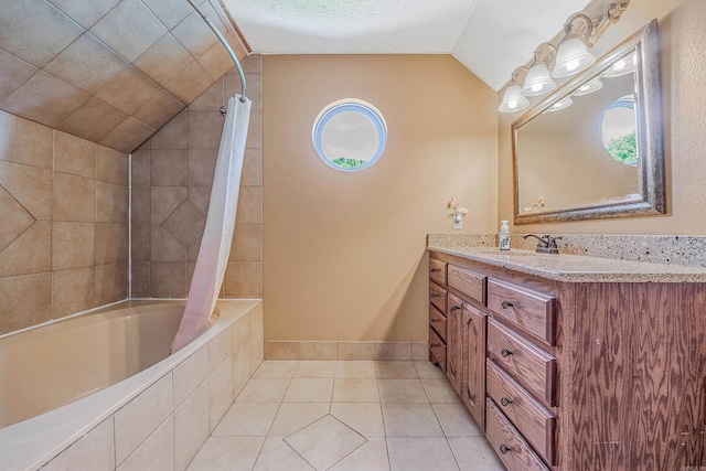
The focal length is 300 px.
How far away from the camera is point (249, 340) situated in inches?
76.2

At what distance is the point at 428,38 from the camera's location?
1991mm

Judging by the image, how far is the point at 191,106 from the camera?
2.12m

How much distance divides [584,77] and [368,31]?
1.25m

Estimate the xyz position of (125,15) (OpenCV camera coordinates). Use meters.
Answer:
(-1.04, -1.00, 1.36)

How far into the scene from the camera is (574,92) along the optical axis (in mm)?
1475

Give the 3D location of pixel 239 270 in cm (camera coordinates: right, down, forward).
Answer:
(-82, 26, 217)

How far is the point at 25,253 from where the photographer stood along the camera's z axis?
1.45 meters

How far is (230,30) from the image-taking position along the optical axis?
1.87 m

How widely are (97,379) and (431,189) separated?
2.29 m

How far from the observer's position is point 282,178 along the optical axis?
7.12 feet

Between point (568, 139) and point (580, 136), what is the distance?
89 millimetres

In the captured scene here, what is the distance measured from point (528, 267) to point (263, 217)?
1748 mm

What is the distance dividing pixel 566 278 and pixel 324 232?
1.58 metres

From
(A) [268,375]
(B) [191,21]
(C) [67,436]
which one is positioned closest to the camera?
(C) [67,436]

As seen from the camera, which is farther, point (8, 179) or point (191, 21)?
point (191, 21)

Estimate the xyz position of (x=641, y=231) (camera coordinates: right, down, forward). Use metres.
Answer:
(1.09, -0.02, 1.13)

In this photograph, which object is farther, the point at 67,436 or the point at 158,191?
the point at 158,191

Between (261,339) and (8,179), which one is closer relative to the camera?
(8,179)

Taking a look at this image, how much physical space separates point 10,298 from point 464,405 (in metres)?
2.28

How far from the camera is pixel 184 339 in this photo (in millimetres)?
1636

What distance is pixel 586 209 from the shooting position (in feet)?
4.54

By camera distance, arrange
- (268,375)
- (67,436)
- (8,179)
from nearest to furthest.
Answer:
(67,436) < (8,179) < (268,375)
